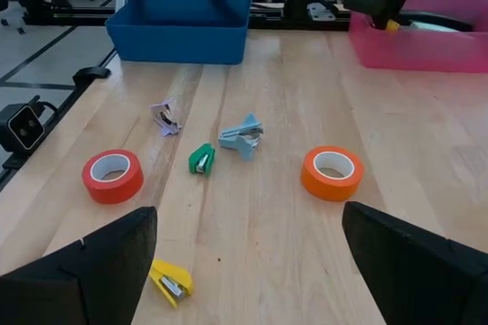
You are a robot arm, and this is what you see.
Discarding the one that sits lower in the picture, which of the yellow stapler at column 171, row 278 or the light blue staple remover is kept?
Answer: The light blue staple remover.
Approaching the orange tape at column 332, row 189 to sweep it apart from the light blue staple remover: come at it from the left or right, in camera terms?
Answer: Left.
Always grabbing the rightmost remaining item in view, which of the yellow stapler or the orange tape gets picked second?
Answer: The yellow stapler.
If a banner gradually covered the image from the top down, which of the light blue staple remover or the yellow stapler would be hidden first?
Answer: The light blue staple remover.
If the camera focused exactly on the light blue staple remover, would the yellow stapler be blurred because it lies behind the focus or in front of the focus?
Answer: In front of the focus.
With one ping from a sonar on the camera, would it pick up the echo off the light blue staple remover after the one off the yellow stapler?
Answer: Yes.
